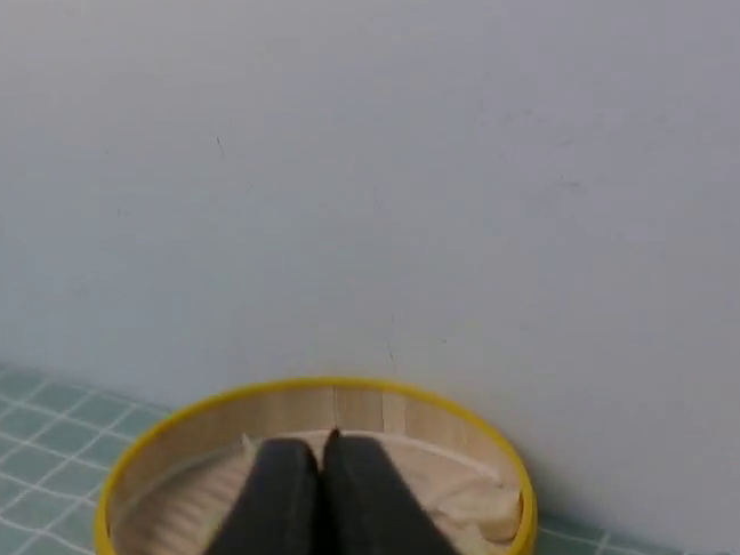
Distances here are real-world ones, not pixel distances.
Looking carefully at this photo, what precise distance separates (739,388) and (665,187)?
0.411ft

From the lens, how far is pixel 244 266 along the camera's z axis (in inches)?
29.67

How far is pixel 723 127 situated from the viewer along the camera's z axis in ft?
1.837

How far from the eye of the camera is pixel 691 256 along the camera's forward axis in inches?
23.46

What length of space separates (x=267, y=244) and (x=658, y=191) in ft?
0.902

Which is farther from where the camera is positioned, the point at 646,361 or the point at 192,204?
the point at 192,204

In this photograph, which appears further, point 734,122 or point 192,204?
point 192,204

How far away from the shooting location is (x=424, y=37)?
61.7cm

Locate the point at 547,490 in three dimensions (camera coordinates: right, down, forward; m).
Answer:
(0.117, 0.141, 0.704)

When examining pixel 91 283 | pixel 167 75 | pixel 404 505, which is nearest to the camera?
pixel 404 505

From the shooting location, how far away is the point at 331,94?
0.661 meters

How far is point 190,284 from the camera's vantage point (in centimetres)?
78.7

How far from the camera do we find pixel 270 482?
102 mm

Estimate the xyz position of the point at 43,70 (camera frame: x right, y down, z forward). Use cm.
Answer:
(-24.9, -15.9, 77.2)

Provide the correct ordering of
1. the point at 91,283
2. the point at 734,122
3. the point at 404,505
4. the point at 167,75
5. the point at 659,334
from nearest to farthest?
the point at 404,505, the point at 734,122, the point at 659,334, the point at 167,75, the point at 91,283

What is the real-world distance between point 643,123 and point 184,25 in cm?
31.0

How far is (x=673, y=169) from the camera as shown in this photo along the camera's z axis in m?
0.581

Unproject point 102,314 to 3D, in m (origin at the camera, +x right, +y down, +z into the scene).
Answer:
(-0.223, 0.031, 0.848)

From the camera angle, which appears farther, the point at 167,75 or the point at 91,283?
the point at 91,283

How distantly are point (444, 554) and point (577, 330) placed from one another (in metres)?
0.571

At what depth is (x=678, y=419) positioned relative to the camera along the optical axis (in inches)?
25.18

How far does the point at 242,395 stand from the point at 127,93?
235 mm

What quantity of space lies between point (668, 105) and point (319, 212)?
0.790ft
